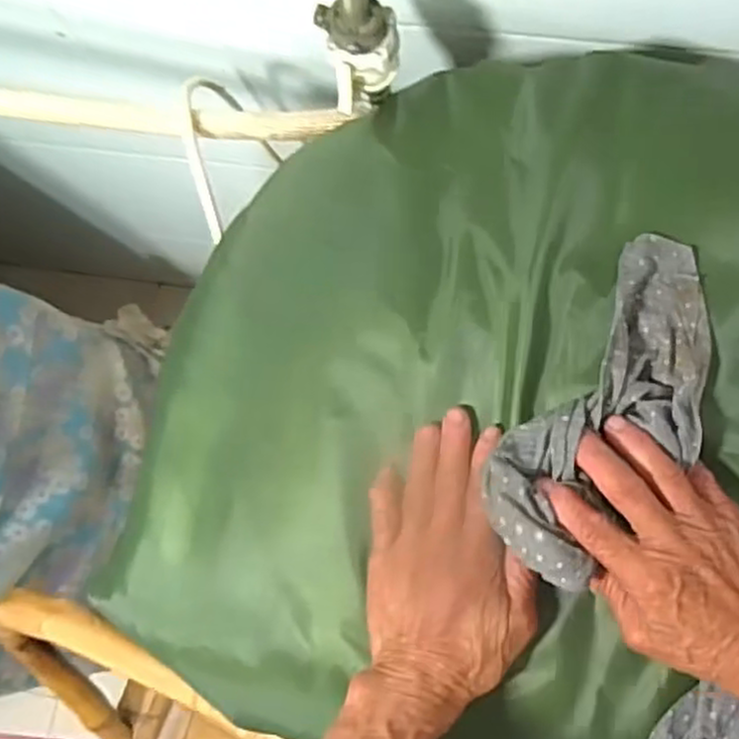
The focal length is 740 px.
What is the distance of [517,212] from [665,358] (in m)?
0.119

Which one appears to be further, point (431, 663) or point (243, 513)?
point (243, 513)

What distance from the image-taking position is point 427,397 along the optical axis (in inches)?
16.94

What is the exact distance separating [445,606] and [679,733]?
148 millimetres

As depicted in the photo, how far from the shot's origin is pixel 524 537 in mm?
364

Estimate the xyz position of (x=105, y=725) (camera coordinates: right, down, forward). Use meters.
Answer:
(-0.294, 0.415, 0.905)

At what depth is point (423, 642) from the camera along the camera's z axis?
1.258 ft

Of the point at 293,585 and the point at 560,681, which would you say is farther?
the point at 293,585

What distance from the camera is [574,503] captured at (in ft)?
1.201

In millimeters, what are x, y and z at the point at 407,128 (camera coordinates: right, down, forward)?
(28, -145, 472)

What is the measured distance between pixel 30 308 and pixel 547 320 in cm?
68.5

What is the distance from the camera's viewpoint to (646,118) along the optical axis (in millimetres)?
420

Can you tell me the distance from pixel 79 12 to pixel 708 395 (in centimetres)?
99.6

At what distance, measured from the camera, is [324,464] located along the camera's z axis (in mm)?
451

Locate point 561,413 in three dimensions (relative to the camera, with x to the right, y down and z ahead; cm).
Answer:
(10.3, 2.4, 38.1)

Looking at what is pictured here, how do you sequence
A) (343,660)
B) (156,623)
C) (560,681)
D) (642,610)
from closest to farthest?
(642,610), (560,681), (343,660), (156,623)

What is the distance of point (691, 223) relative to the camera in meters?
0.405

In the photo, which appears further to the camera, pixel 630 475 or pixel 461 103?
pixel 461 103

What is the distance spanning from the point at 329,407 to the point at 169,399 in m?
0.119

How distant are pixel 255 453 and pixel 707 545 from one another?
0.869ft

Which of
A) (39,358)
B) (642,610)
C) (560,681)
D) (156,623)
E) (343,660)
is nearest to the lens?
(642,610)

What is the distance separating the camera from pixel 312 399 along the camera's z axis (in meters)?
0.448

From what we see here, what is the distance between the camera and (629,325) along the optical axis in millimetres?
396
